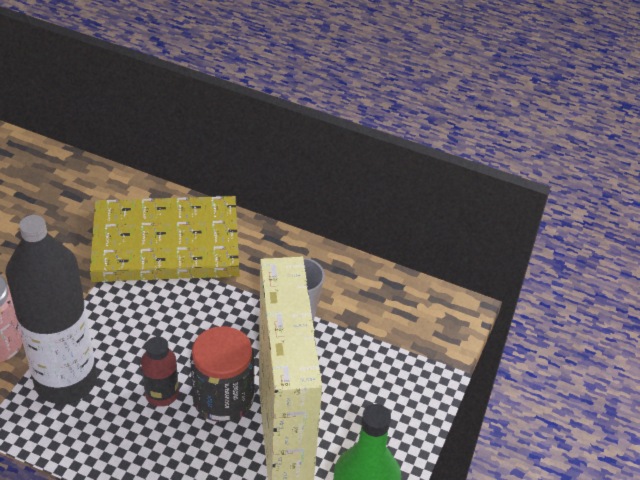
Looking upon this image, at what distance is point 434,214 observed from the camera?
5.653ft

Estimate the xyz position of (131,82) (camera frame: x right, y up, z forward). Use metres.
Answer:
(-0.331, 0.277, 1.823)

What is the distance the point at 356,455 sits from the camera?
1.13 meters

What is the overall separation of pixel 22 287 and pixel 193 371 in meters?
0.25

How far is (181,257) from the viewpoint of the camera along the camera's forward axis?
1601 millimetres

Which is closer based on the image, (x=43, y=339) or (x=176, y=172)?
(x=43, y=339)

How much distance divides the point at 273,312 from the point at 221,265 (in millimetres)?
392

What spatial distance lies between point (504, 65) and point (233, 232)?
86.69 inches

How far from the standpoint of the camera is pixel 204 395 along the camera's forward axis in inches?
54.50

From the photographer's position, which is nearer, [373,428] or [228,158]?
[373,428]

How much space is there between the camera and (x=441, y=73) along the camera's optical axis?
356.4cm

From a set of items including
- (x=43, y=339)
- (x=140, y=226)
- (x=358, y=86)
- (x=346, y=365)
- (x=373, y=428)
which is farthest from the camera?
(x=358, y=86)

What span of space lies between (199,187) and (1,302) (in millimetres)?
597

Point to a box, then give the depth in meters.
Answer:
[288, 371], 1.159 meters

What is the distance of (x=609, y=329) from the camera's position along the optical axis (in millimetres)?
2810

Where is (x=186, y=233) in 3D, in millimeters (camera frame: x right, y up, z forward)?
(-211, 10, 1637)

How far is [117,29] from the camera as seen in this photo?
3648 mm

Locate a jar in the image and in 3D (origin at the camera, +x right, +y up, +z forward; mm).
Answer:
(222, 374), at (-127, -175, 1346)

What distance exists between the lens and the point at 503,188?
1623 mm
